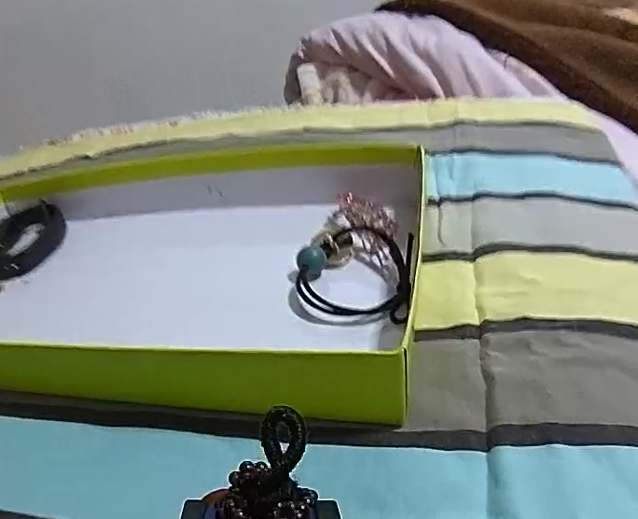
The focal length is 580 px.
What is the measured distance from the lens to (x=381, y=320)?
0.228 m

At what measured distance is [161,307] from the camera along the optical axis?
25.5 cm

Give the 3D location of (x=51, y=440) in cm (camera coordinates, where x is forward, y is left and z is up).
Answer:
(19.8, 10.4, -6.8)

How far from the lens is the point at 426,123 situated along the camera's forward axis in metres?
0.381

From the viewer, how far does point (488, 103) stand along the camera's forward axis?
402mm

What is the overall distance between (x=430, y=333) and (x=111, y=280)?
0.533 ft

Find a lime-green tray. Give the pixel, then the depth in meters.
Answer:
(129, 361), 0.188 meters

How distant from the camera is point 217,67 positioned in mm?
1311

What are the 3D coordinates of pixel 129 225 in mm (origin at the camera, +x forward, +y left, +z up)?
(326, 110, 22)

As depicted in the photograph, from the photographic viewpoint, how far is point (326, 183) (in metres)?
0.305

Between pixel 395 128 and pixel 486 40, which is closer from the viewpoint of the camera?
pixel 395 128

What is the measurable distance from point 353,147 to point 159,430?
17.3cm

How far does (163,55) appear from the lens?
4.102ft

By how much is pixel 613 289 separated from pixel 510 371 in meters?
0.070

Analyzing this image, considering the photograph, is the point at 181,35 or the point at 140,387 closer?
the point at 140,387

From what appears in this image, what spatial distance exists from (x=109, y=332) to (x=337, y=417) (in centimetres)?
11.8

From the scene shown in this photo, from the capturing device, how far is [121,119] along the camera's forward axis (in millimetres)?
1290

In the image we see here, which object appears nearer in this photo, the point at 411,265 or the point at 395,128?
the point at 411,265
